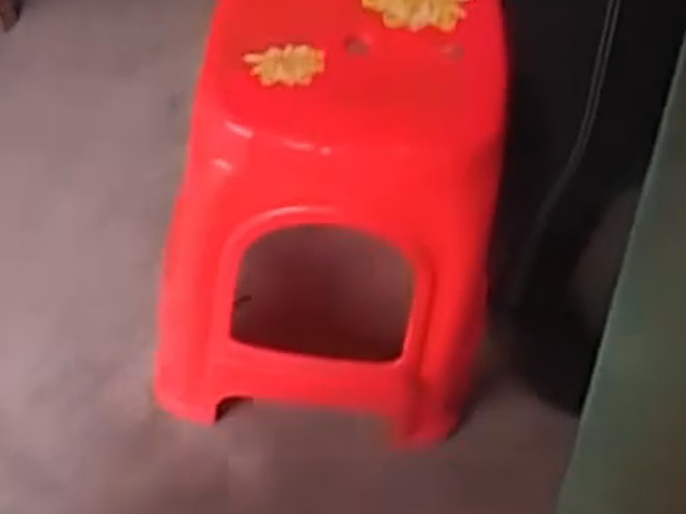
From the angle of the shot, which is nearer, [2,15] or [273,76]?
[273,76]

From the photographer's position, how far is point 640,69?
902 mm

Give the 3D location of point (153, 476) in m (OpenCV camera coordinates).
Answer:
(-0.226, 0.262, 1.151)

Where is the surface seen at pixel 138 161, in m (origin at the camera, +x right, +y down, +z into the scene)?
(-0.319, -0.149, 1.527)

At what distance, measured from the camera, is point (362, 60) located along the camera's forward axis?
3.219ft

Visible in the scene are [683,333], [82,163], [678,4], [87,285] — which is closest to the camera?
[683,333]

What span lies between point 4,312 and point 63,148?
321mm

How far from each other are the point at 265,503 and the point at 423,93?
515 millimetres

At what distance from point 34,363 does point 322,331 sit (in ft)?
1.25

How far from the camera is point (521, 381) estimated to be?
122.3cm

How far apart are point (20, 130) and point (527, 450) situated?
0.91 meters

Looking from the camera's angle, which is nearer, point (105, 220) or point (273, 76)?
point (273, 76)

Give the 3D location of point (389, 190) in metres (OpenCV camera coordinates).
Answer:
(0.042, -0.061, 0.909)

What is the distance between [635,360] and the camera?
0.64m

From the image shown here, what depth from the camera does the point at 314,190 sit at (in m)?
0.92

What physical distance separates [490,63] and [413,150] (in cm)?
14.3

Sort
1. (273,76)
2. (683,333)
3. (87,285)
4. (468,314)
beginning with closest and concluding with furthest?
1. (683,333)
2. (273,76)
3. (468,314)
4. (87,285)

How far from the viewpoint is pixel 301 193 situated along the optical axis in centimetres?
92.7

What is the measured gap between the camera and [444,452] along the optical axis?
1.19m

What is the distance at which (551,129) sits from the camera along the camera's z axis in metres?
0.94

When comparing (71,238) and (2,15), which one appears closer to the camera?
(71,238)

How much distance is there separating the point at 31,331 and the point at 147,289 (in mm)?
168

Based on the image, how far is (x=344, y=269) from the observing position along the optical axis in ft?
4.18
